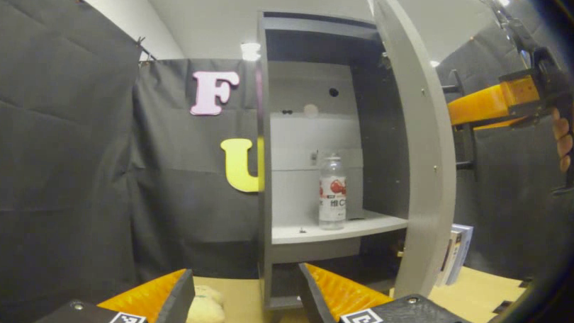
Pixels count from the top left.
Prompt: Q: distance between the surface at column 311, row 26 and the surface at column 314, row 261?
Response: 84.5 cm

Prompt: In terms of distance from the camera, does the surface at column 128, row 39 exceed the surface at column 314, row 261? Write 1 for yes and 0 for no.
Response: 1

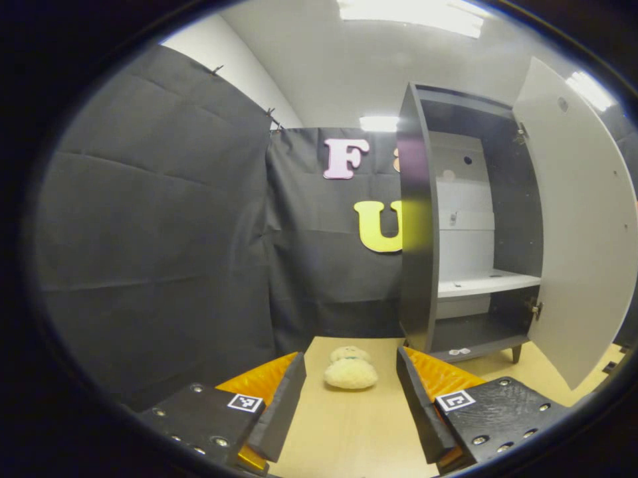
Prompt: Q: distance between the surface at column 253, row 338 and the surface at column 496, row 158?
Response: 139.5 cm

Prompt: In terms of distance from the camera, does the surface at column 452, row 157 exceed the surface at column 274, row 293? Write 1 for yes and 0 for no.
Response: 0

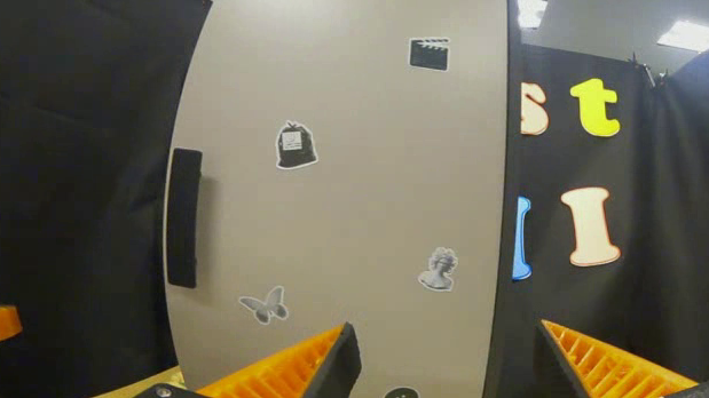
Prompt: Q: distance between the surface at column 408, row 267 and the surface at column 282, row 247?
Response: 11.7 cm

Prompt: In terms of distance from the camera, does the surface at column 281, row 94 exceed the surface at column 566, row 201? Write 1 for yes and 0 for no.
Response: 0

